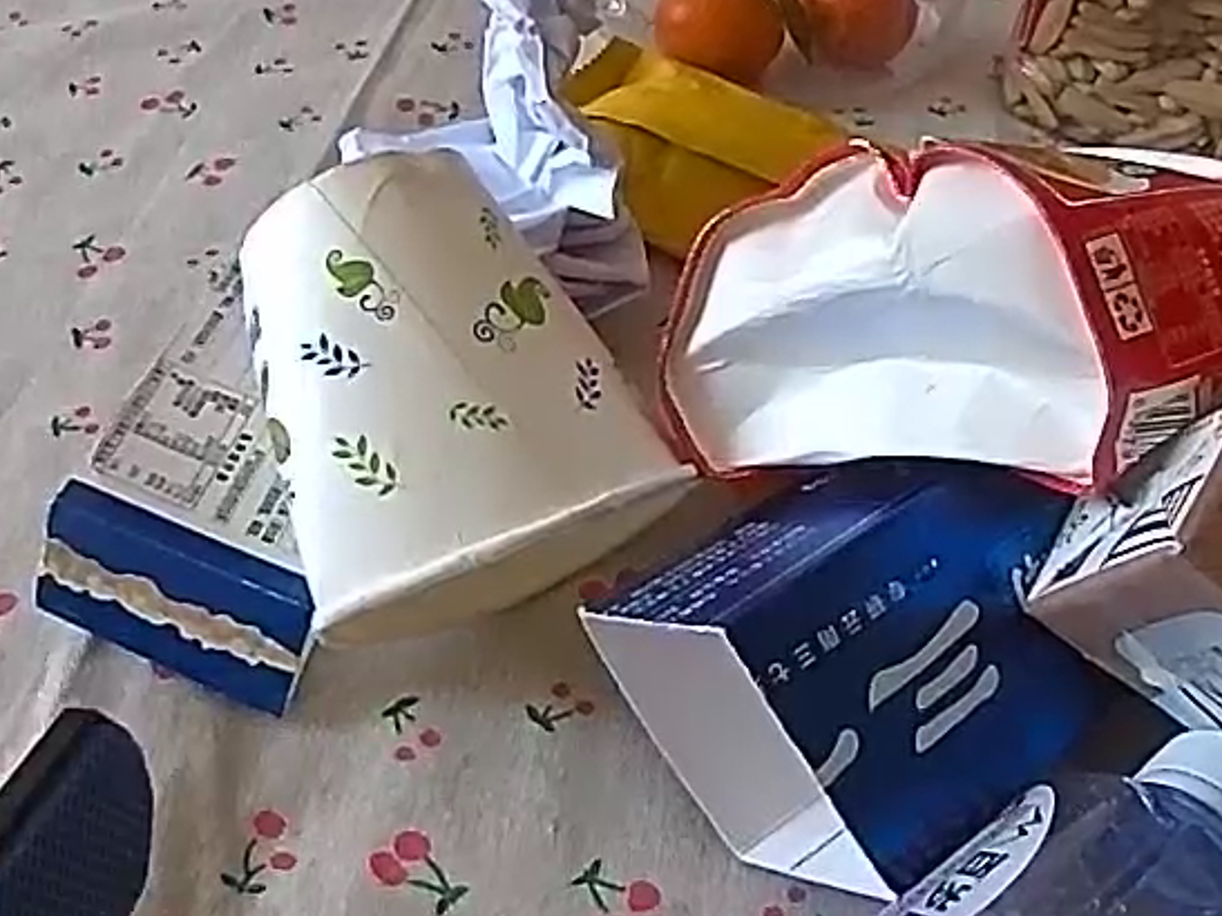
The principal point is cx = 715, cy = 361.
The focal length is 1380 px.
Identify the paper cup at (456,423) and give its position relative to the camera as x, y, z in centimetres, using the axes x forward, y left, z up. 24.0, 4.3, -1.4
